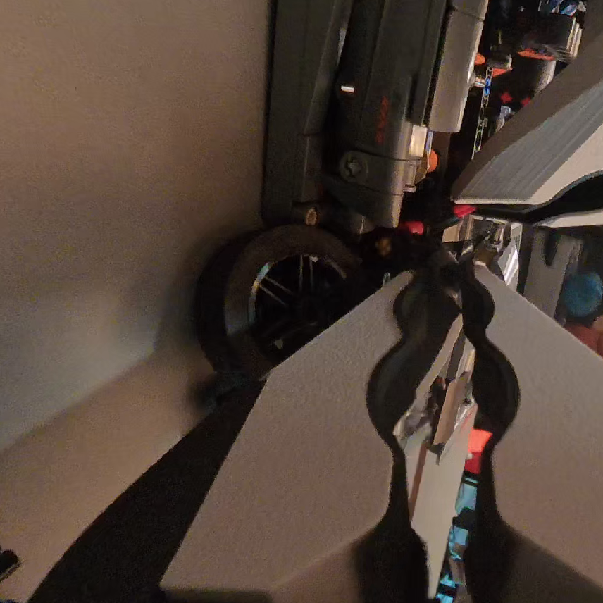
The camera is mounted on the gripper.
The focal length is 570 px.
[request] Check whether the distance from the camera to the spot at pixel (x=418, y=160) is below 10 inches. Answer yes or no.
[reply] yes
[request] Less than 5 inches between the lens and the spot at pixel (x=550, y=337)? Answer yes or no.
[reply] yes
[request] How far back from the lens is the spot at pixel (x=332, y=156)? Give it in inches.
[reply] 5.7 inches
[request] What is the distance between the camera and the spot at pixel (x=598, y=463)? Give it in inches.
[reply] 2.7 inches
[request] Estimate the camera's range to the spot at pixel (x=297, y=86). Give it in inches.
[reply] 5.4 inches
